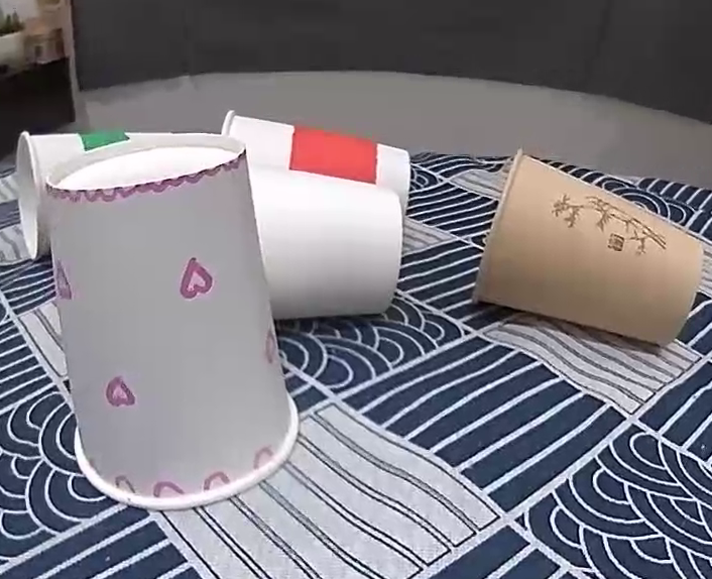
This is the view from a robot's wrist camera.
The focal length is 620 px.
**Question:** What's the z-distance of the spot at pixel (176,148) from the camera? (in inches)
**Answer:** approximately 6.3 in

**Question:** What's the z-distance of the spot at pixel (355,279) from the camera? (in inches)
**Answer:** approximately 9.2 in

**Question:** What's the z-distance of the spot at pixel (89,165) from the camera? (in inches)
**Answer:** approximately 5.9 in

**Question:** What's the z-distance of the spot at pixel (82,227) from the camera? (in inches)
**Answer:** approximately 5.3 in

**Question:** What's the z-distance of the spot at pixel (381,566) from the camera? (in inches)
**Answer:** approximately 5.7 in

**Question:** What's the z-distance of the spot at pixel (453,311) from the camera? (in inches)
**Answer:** approximately 10.5 in

